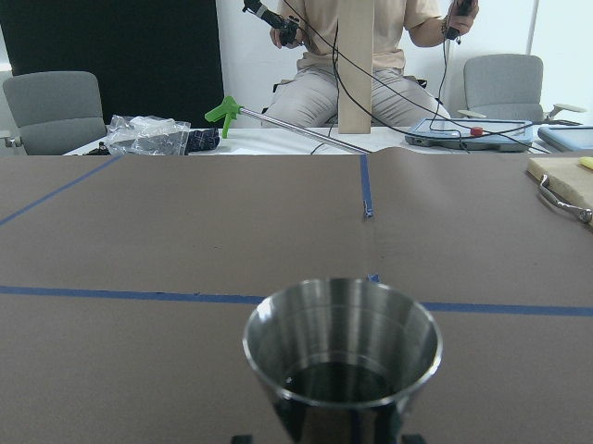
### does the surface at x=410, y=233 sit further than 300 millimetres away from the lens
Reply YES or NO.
YES.

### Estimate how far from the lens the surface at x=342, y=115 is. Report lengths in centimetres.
That's 124.3 centimetres.

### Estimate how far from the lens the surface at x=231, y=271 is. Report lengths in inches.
14.3 inches from the camera.

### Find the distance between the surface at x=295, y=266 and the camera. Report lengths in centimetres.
36.7 centimetres.

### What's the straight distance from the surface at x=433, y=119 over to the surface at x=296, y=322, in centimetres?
I'd say 116.3 centimetres.

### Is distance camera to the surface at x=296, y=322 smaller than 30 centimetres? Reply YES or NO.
YES.

